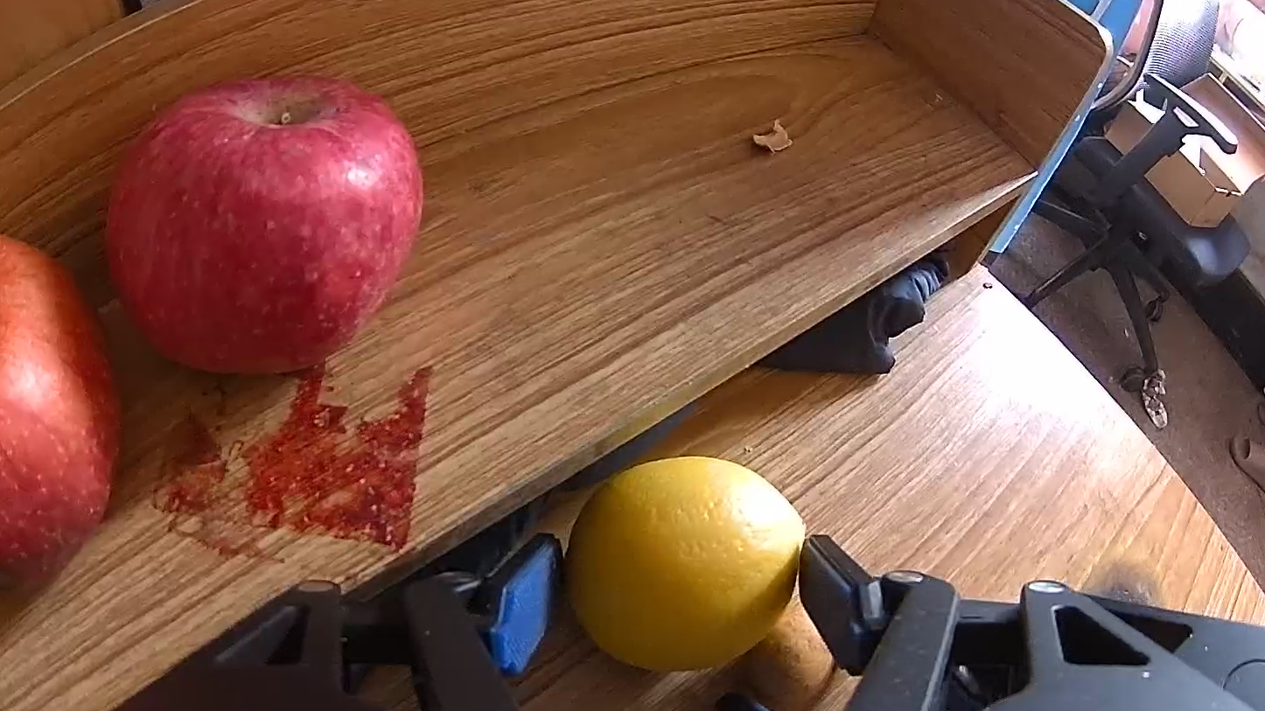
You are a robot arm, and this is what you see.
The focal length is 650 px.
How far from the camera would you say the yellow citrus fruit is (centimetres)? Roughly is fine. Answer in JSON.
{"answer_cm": 13}
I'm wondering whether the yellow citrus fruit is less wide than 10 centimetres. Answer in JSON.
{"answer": true}
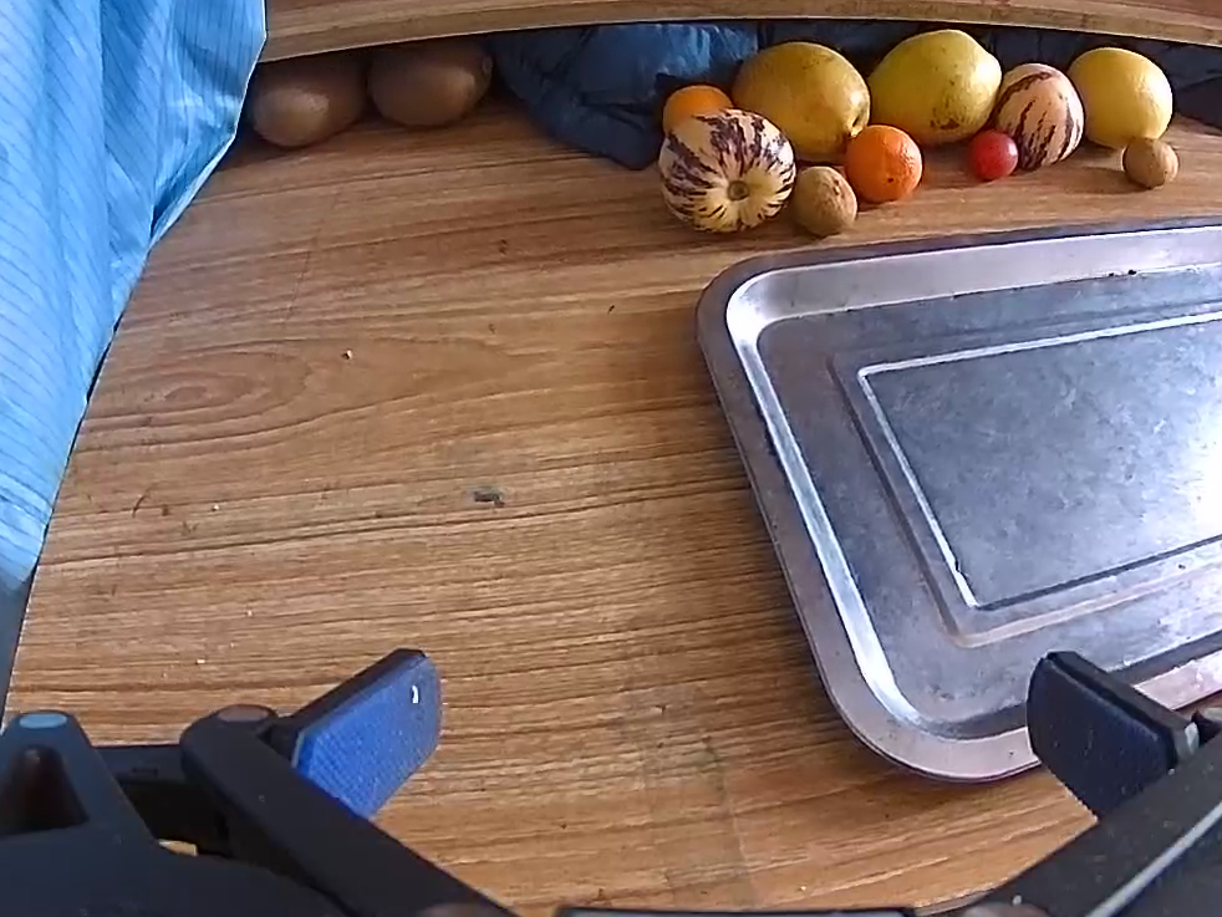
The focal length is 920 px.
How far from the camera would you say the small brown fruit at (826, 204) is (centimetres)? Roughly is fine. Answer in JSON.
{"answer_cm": 36}
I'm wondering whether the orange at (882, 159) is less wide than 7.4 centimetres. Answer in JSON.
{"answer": true}
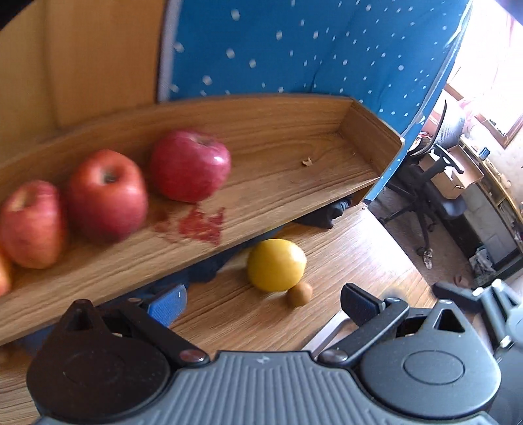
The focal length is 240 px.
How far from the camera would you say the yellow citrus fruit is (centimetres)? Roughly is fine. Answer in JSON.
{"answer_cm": 23}
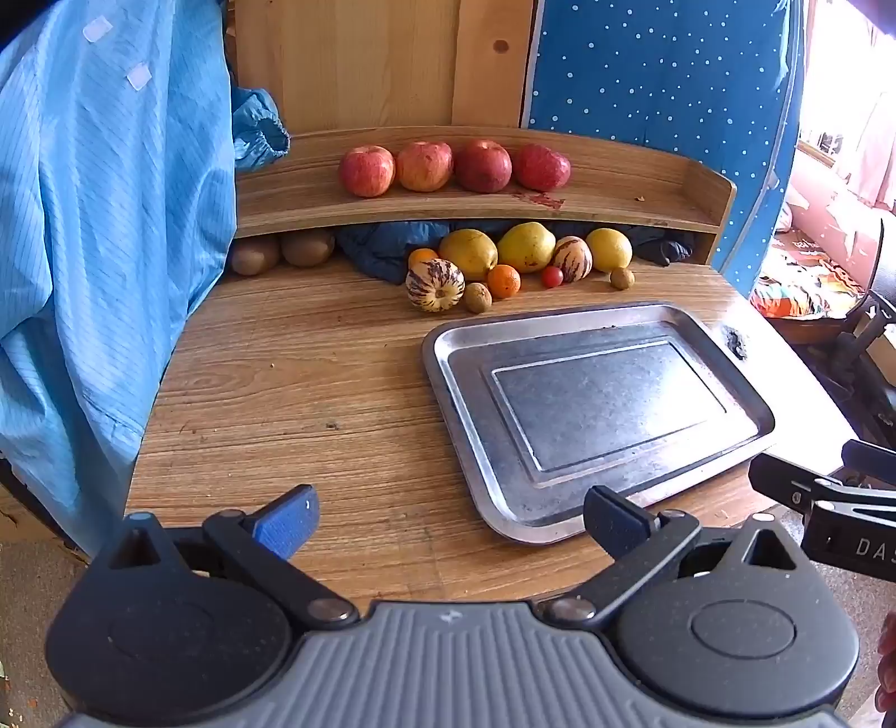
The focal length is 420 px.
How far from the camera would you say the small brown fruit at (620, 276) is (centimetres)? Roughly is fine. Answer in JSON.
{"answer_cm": 43}
